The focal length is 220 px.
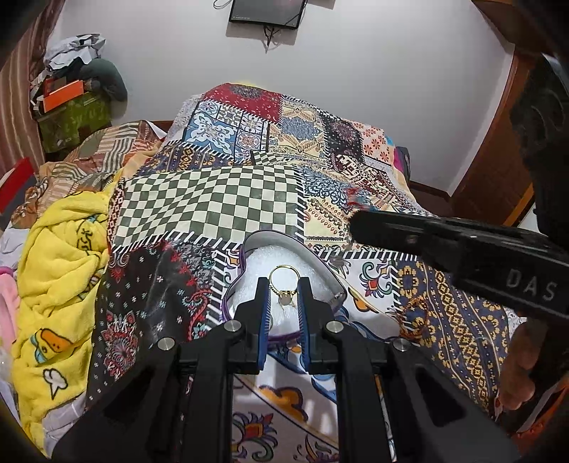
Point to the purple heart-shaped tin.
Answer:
(329,276)

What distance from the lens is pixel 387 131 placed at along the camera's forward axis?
1417mm

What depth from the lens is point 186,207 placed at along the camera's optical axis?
228 millimetres

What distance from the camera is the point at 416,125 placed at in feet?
4.445

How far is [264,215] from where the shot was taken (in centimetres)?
24.9

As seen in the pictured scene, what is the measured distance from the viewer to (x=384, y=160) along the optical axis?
68.3 centimetres

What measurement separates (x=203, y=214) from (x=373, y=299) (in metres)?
0.206

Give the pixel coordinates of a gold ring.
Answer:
(283, 283)

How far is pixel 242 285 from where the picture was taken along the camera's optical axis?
0.173 meters

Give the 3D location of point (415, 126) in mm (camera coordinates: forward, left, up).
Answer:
(1362, -1026, 815)

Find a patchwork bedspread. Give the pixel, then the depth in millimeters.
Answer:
(210, 207), 227 millimeters

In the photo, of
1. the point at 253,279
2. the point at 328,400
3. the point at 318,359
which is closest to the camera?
the point at 318,359

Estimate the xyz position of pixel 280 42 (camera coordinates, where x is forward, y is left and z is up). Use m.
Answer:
(0.949, 0.028, 1.111)

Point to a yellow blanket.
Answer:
[57,278]

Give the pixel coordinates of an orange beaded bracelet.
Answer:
[413, 313]

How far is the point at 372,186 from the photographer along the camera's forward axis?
57.2cm

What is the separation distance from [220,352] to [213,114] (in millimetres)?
563

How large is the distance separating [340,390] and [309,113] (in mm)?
747

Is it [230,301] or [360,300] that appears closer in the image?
[230,301]

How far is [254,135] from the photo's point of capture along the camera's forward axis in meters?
0.539

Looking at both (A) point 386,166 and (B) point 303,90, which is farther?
(B) point 303,90

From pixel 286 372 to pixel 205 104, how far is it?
23.79 inches
